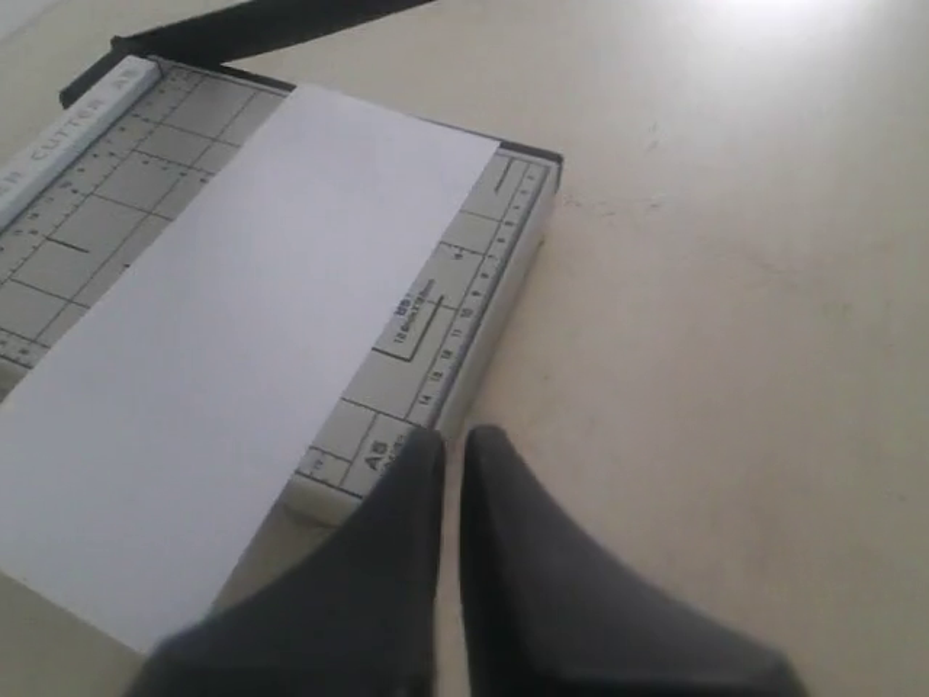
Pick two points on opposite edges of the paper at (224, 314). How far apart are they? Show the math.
Real size ≈ 24.4 cm
Opposite edges: (47, 597), (358, 101)
Apparent size = sqrt((358 - 47)^2 + (597 - 101)^2) = 585 px
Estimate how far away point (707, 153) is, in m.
0.369
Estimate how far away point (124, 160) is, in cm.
33.2
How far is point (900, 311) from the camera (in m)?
0.304
